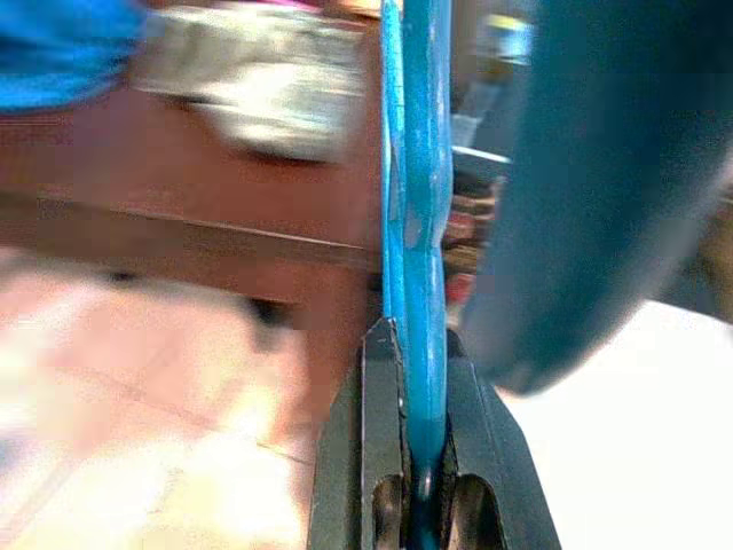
Point column 222, row 527 or point column 360, row 399: which one is nearer the camera?
=> point column 360, row 399
which one is more distant point column 380, row 421 or point column 217, row 441
=> point column 217, row 441
am i right that point column 481, row 429 is further from camera than point column 31, row 422
Return a boolean.
=> false
